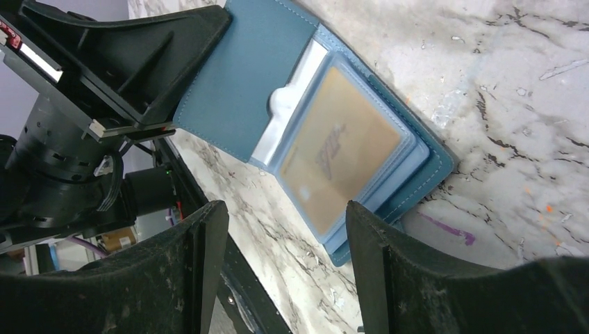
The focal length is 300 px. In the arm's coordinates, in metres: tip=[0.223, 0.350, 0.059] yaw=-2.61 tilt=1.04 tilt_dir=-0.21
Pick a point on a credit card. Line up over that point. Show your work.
Credit card: at (340, 149)
Where the gripper would land: (341, 190)
Gap right in the picture ≈ -0.001 m
Gap up in the picture ≈ 0.024 m
Picture right, in the arm's axes = (cos(yaw), sin(yaw)) = (cos(-2.61), sin(-2.61)) = (-0.862, -0.507)
Picture up, in the arm's axes = (-sin(yaw), cos(yaw)) = (0.507, -0.862)
Move = gap right · picture right + gap up · picture up = -0.001 · (-0.862, -0.507) + 0.024 · (0.507, -0.862) = (0.013, -0.020) m
Target = tip + move = (0.223, 0.350) + (0.013, -0.020) = (0.236, 0.330) m
Length of the move = √(0.013² + (-0.020)²) = 0.024 m
Lined up before moving (within 0.02 m)? 0.024 ≥ 0.02, so no
